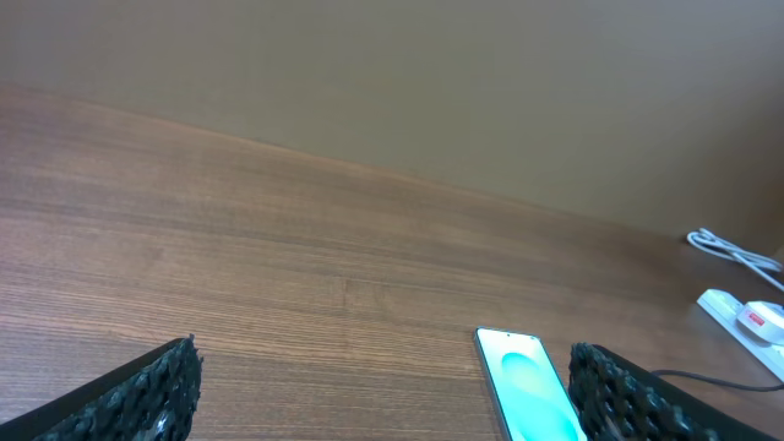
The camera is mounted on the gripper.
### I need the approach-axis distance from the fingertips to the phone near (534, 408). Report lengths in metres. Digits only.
0.143

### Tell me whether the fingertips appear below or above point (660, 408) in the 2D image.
above

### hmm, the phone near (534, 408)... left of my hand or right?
right

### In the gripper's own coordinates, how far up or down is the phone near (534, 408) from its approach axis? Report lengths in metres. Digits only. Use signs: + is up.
-0.196

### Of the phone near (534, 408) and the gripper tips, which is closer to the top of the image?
the gripper tips

